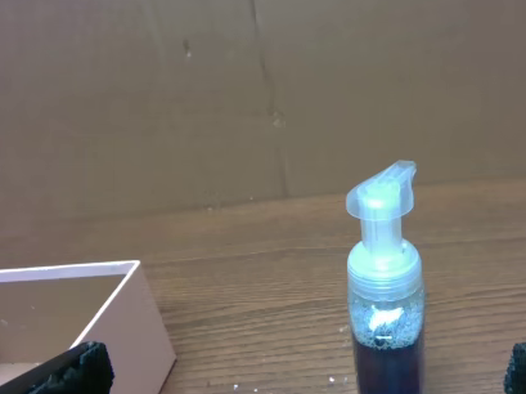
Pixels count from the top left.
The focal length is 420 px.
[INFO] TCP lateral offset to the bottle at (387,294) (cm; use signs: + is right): 4.5
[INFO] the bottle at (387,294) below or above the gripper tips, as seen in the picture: above
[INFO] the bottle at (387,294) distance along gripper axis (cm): 11.2
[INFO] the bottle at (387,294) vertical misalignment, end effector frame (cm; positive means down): 5.9
